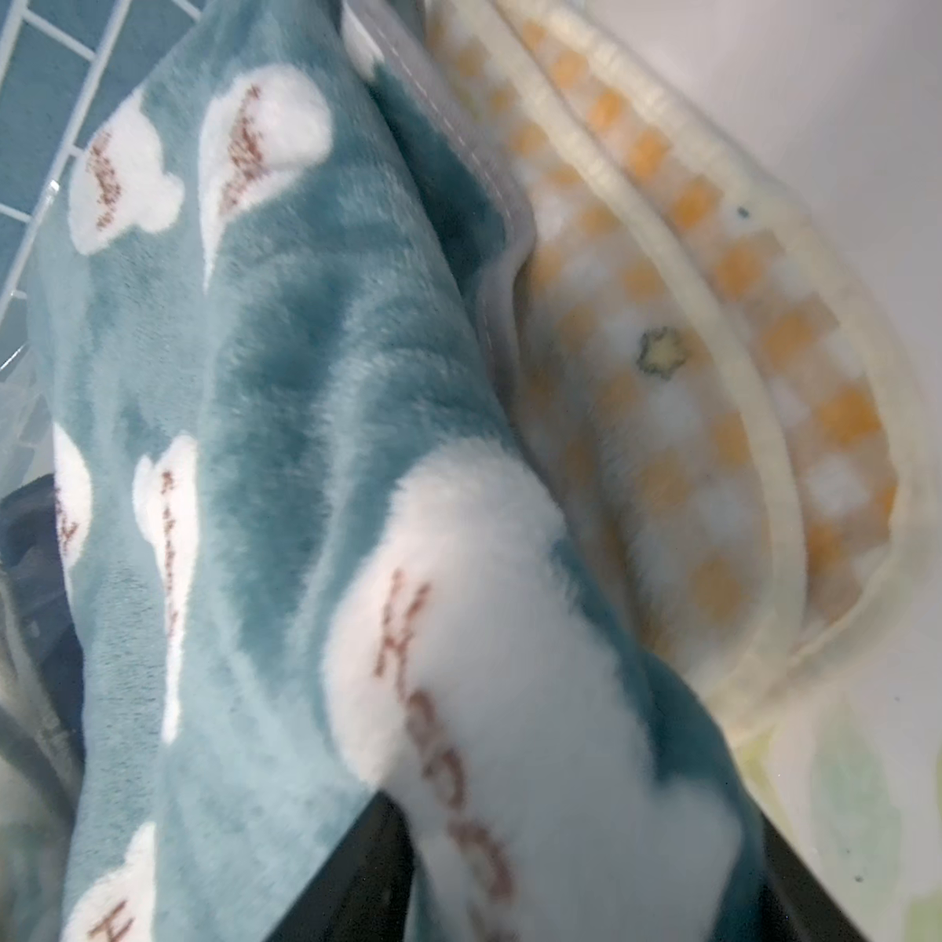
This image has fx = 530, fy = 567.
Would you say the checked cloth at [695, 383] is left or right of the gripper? right
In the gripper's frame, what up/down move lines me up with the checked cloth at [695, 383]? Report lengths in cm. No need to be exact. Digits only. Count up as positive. 4
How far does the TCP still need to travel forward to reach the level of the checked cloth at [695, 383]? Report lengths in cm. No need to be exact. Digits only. 8
